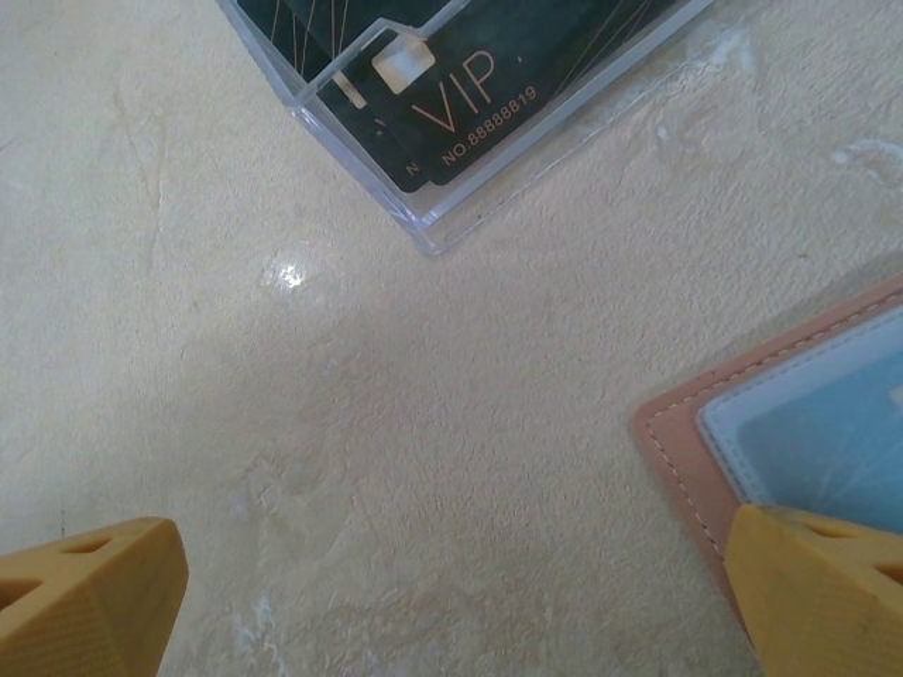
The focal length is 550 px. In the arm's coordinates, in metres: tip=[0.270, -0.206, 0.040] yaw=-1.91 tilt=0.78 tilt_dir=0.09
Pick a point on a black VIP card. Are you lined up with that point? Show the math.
Black VIP card: pixel (452, 99)
Going straight down, the gripper lands at: (498, 522)
Offset right in the picture ~ -0.001 m
Offset up in the picture ~ 0.088 m
Picture right, in the arm's axes = (cos(yaw), sin(yaw)) = (cos(-1.91), sin(-1.91)) = (-0.333, -0.943)
Picture up, in the arm's axes = (-sin(yaw), cos(yaw)) = (0.943, -0.333)
Move = offset right * picture right + offset up * picture up = -0.001 * (-0.333, -0.943) + 0.088 * (0.943, -0.333) = (0.083, -0.028) m
New position = tip + move = (0.270, -0.206) + (0.083, -0.028) = (0.353, -0.234) m
Length of the move = sqrt(0.083**2 + (-0.028)**2) = 0.088 m
Lined up (within 0.02 m)? 0.088 >= 0.02, so no
